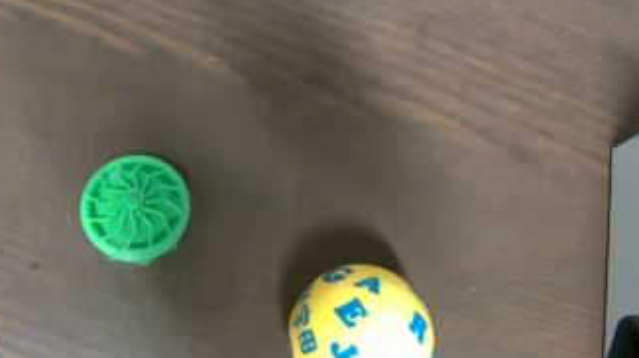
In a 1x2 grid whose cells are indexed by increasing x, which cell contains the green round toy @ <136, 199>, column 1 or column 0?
column 0

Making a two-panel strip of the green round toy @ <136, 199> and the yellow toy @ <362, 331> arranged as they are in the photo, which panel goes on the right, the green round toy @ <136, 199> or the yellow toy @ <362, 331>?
the yellow toy

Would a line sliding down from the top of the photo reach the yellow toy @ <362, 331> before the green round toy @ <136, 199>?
no

